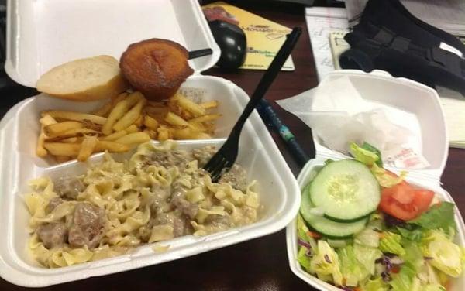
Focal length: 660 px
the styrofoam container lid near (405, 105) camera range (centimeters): 66.6
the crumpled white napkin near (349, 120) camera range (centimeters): 60.8
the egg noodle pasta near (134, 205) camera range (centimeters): 52.1
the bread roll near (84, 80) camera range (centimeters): 56.7
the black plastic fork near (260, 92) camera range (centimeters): 53.5
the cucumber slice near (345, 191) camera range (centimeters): 52.6
